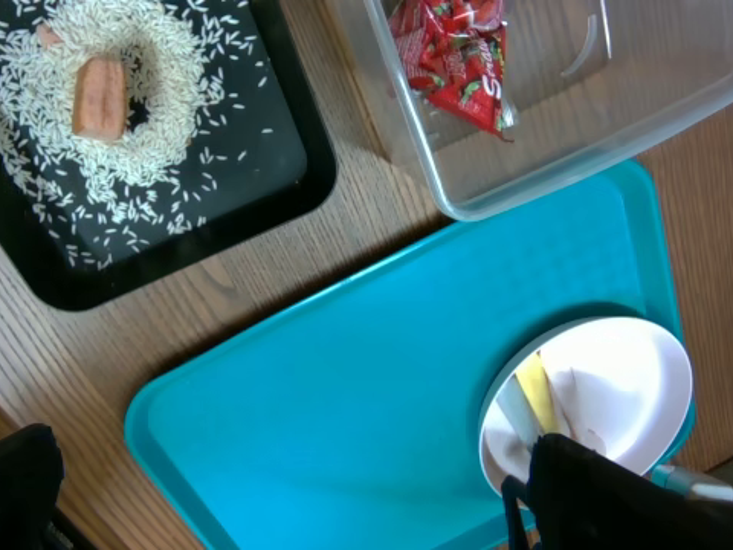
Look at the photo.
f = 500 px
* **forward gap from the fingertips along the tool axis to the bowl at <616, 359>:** 259 millimetres.
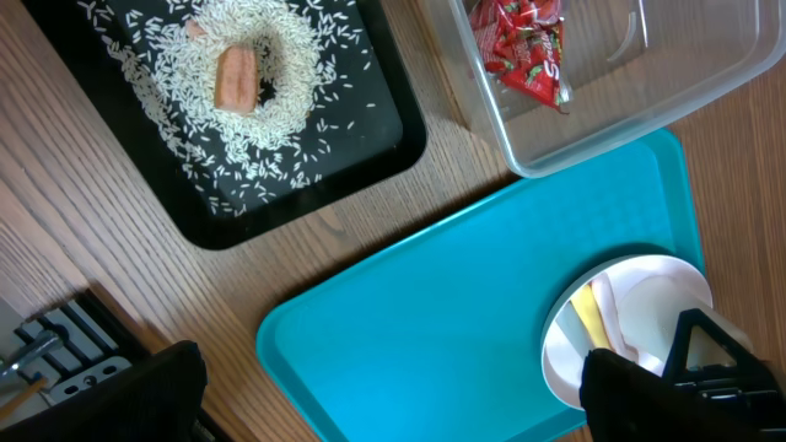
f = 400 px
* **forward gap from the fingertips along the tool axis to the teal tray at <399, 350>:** 220 millimetres.
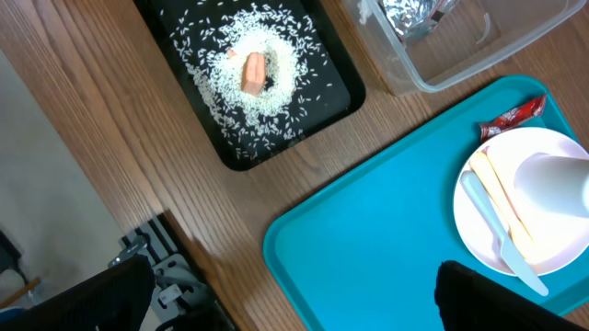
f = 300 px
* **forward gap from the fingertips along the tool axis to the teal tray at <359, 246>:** 232 millimetres.
